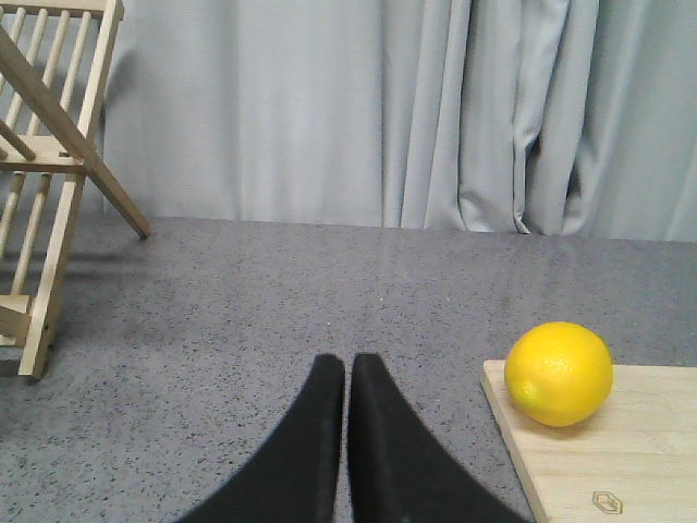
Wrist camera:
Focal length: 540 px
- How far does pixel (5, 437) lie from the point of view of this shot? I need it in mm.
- About 361 mm
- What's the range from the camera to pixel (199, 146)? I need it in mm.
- About 688 mm
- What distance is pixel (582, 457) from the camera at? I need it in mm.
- About 352 mm
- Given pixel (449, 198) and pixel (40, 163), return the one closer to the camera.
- Pixel (40, 163)
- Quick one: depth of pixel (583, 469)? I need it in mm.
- About 342 mm
